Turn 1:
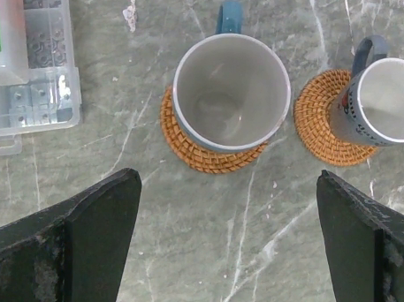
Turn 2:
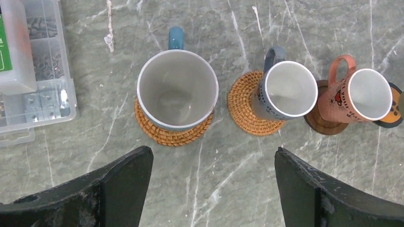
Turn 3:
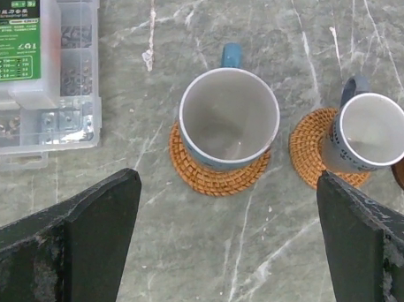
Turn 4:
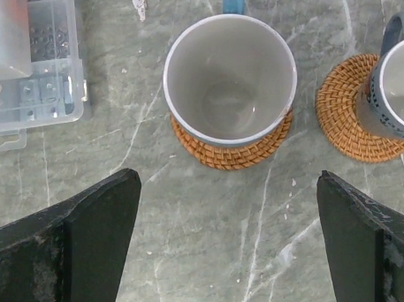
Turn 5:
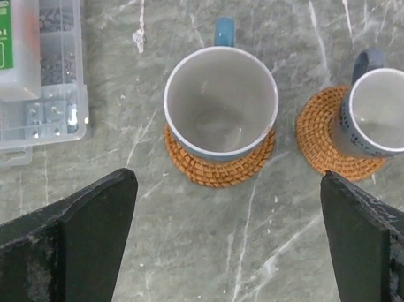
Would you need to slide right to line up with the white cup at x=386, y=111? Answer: yes
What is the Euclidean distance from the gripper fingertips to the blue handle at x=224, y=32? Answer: approx. 0.178m
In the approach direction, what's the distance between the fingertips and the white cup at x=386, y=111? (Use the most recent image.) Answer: approx. 0.148m
